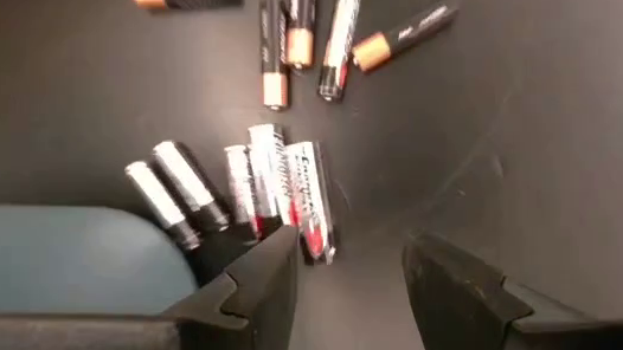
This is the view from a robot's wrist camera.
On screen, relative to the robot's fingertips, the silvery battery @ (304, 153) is higher.
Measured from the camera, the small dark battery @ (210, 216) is 16 cm away.
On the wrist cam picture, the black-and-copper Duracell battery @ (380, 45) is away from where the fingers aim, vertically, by 5 cm up.
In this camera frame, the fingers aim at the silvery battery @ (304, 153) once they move up.
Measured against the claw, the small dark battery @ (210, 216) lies left.
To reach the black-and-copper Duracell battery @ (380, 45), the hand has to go right.
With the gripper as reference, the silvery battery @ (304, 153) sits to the left.
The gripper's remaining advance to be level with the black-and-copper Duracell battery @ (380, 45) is 6 cm.
